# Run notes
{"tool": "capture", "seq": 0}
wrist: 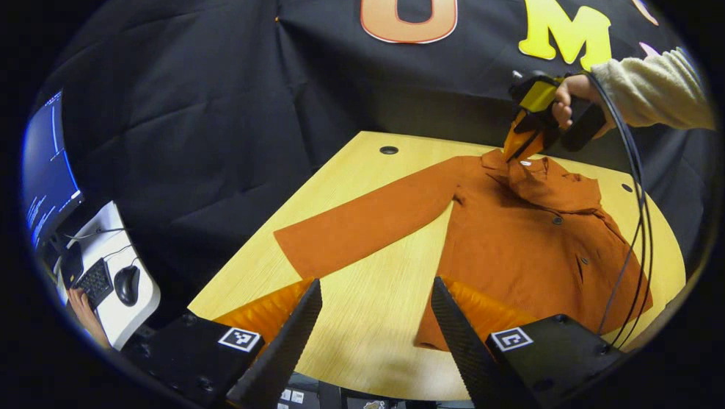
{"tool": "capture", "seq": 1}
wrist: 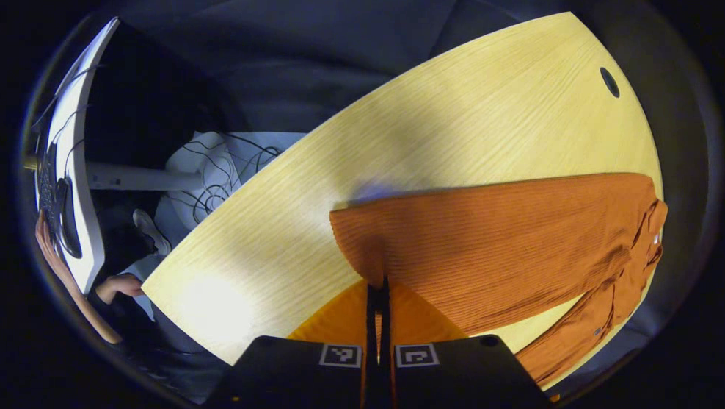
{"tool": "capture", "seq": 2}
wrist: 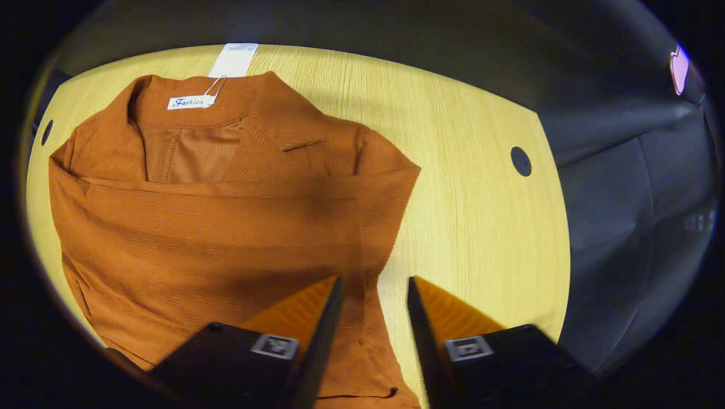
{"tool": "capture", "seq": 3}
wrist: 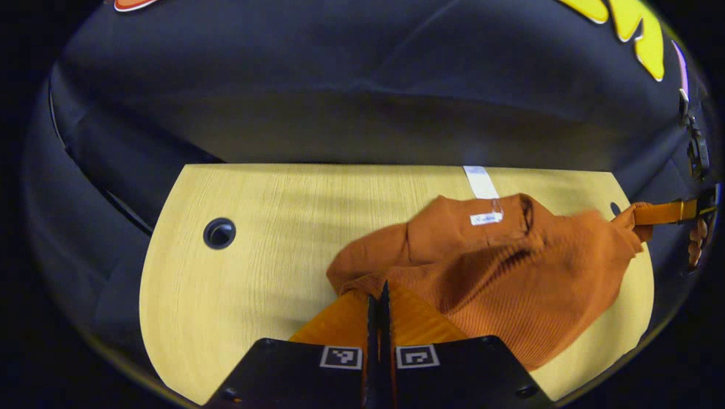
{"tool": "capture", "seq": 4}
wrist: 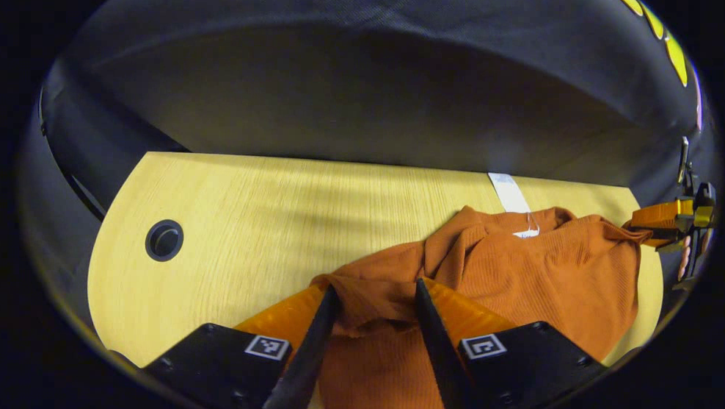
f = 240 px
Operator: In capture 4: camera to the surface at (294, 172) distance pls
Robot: 0.258 meters
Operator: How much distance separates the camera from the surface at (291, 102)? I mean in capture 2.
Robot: 0.212 meters
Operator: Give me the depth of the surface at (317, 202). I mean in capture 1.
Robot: 0.128 meters
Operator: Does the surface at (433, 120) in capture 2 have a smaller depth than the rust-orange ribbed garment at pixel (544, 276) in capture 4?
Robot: no
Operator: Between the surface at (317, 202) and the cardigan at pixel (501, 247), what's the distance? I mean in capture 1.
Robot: 0.122 meters
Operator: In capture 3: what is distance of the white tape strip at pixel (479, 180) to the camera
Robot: 0.347 meters
